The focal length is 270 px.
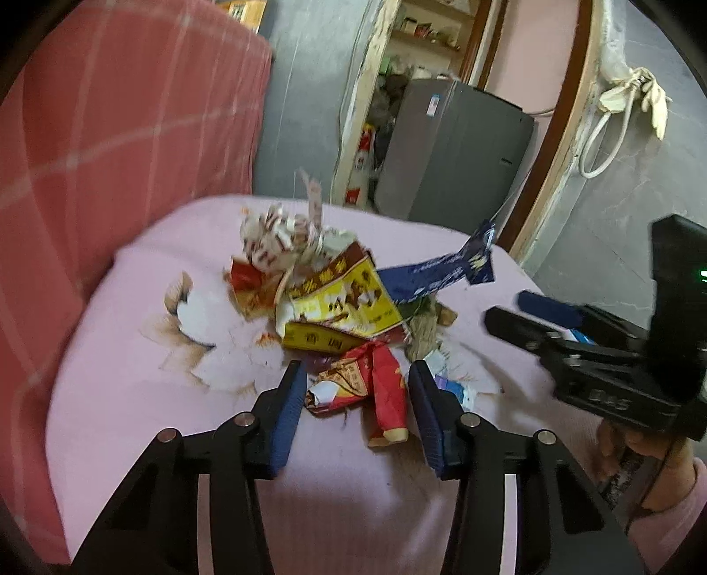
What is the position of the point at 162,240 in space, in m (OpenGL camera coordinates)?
(-0.167, 0.050, -0.188)

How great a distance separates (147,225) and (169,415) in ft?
0.705

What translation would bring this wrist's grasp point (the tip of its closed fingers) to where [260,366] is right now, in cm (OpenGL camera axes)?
(-5.1, -0.2, -0.5)

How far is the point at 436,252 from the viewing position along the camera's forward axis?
0.291m

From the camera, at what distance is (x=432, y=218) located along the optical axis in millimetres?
1183

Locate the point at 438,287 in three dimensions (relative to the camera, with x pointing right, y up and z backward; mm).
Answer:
(48, 6, -152)

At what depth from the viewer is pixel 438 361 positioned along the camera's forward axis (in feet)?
0.517

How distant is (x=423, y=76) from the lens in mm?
1336

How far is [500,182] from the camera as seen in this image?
1073 mm

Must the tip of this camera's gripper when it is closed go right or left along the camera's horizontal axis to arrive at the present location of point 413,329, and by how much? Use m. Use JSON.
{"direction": "right", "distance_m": 0.035}

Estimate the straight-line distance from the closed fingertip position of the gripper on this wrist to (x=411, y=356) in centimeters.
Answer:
4.2

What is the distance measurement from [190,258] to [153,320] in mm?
61

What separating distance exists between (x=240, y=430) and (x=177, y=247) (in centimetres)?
17.7

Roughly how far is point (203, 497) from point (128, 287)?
14.8 cm

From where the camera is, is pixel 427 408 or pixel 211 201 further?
pixel 211 201

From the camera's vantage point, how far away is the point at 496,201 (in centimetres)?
114.1

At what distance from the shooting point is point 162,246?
0.179m

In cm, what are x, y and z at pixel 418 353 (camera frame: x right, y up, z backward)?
(3.7, -3.2, -15.5)

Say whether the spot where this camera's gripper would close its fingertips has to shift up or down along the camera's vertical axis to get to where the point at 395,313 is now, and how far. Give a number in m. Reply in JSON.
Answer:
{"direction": "up", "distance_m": 0.027}

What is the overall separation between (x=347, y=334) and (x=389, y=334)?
0.021 meters

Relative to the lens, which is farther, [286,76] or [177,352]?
[286,76]

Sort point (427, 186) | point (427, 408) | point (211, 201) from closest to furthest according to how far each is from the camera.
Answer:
point (427, 408) < point (211, 201) < point (427, 186)

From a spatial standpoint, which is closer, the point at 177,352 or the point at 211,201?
the point at 177,352

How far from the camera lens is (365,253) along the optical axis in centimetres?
14.0

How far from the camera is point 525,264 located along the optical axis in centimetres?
92.3

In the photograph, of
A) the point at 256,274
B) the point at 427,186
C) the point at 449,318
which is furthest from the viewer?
the point at 427,186

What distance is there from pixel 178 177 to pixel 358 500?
0.337m
